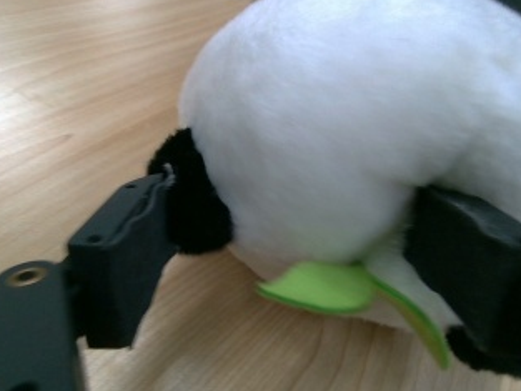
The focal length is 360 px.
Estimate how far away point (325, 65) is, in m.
0.090
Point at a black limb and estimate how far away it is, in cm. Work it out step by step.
Pixel: (190, 202)
Edge pixels: (162, 145), (210, 249)
Apparent size = √((210 − 162)² + (249 − 145)²) = 115 px
Actual size ≈ 3.2 cm
Distance = focal length × actual size / apparent size = 360 × 3.2 / 115 = 10.0 cm
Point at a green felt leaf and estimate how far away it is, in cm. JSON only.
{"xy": [323, 287], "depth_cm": 9.2}
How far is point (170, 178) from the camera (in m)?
0.096
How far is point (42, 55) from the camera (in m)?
0.225
